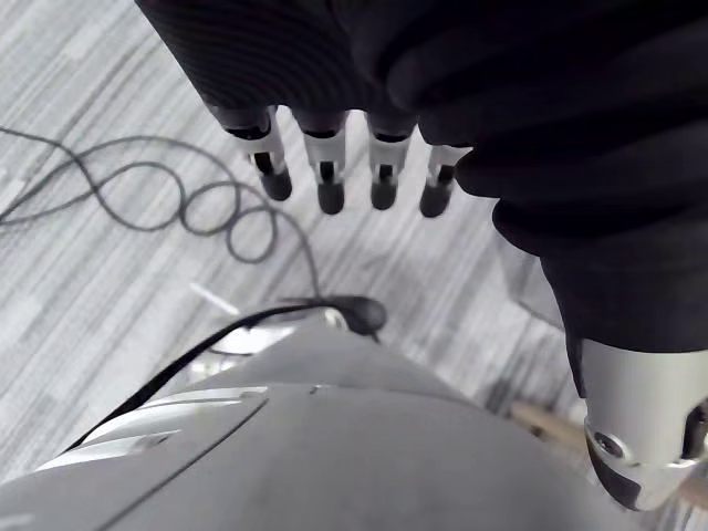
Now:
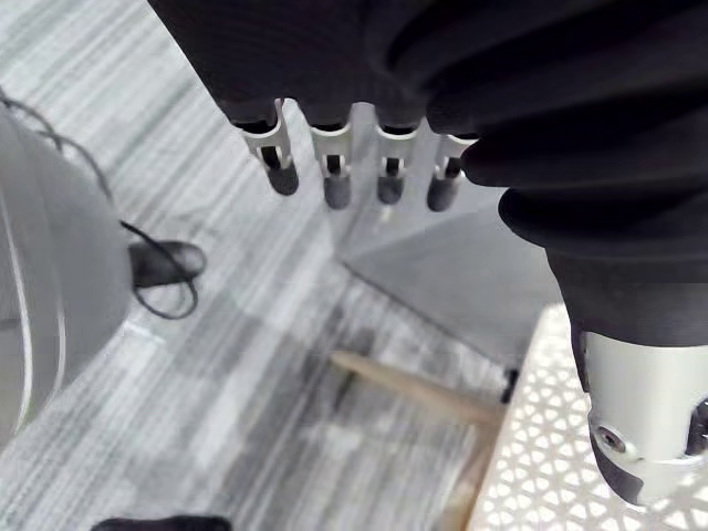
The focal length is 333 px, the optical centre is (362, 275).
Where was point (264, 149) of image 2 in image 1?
on the gripper
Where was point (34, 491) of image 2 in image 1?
hidden
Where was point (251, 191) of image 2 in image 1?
[421, 237]
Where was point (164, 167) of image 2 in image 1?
[349, 223]
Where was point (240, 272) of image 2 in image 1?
[415, 316]
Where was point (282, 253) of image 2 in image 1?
[454, 296]
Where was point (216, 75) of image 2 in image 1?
on the gripper
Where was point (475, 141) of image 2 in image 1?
on the gripper
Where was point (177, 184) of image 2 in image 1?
[359, 237]
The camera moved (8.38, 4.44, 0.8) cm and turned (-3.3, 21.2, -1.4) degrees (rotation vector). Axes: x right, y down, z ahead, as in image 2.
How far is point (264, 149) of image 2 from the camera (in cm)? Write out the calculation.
In image 1: it moves with the camera, so can't triangulate
Depth ≈ 13.5 cm
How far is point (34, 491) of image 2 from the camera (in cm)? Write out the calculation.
In image 1: hidden, so can't triangulate
Depth ≈ 43.0 cm
